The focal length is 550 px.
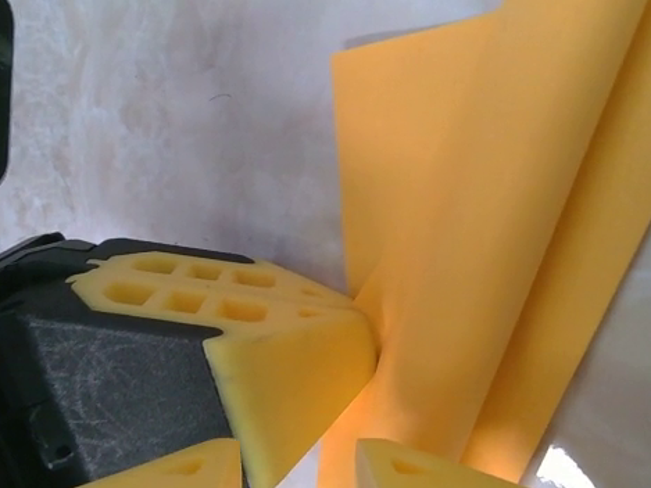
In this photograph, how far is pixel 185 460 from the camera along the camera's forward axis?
7.9cm

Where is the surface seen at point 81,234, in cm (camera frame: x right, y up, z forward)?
(-13.5, 0.5, 29.4)

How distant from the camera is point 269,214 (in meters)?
0.153

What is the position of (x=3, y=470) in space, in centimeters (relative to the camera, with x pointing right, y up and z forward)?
(-5.9, -4.2, 9.5)

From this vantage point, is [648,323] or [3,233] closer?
[648,323]

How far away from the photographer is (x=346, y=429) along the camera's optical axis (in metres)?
0.132

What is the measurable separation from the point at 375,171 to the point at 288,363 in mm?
47

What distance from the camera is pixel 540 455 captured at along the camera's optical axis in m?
0.097

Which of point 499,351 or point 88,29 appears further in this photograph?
point 88,29

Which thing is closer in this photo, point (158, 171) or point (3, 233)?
point (158, 171)

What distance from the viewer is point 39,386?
0.098m

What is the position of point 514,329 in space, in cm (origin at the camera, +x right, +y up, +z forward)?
(3.3, -1.5, 9.8)

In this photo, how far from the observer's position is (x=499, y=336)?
0.098 metres

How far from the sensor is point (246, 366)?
95mm

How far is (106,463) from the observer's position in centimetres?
9.5

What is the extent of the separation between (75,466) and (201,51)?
0.419 ft

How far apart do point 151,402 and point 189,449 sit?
0.63 inches

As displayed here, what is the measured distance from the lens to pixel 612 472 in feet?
0.287

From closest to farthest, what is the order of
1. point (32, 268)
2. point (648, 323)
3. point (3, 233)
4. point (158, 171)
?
1. point (648, 323)
2. point (32, 268)
3. point (158, 171)
4. point (3, 233)

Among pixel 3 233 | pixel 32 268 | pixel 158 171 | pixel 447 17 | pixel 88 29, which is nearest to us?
pixel 447 17

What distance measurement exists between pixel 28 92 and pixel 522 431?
37.5 cm

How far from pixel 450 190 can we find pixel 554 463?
0.051 m
